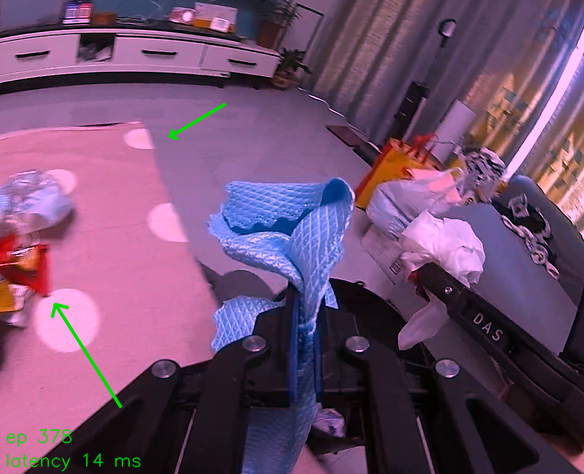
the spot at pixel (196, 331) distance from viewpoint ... 10.4 in
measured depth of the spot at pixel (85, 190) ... 12.4 in
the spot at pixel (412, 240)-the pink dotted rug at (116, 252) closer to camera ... the spot at pixel (412, 240)
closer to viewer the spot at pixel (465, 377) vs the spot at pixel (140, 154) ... the spot at pixel (465, 377)
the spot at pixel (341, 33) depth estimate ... 80.7 in
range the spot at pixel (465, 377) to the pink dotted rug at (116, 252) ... 13.0 in
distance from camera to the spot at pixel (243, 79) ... 78.8 in
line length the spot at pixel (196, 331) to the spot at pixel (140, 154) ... 12.0 in
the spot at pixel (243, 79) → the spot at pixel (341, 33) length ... 39.0 in
